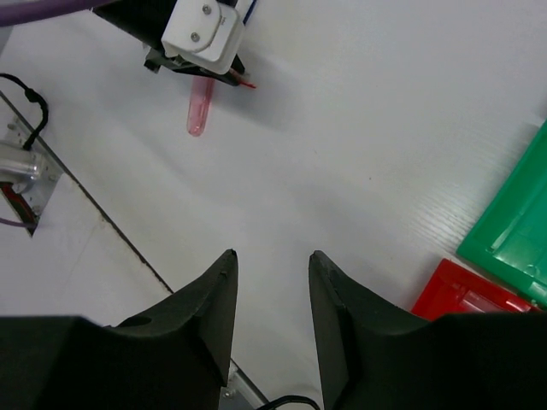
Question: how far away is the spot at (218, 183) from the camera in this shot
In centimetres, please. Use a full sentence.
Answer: From the viewpoint of this photo, the spot at (218, 183) is 39.4 cm away.

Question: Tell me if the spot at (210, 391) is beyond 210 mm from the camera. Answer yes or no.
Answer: no

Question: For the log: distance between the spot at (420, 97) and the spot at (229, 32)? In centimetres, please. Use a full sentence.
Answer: The direct distance between the spot at (420, 97) and the spot at (229, 32) works out to 18.2 cm.

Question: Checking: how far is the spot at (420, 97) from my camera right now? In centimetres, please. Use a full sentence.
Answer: The range from the camera to the spot at (420, 97) is 30.6 cm.

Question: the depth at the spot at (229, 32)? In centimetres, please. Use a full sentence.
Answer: Measured from the camera, the spot at (229, 32) is 22.9 cm away.

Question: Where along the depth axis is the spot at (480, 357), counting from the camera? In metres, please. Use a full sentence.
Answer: The spot at (480, 357) sits 0.032 m from the camera.

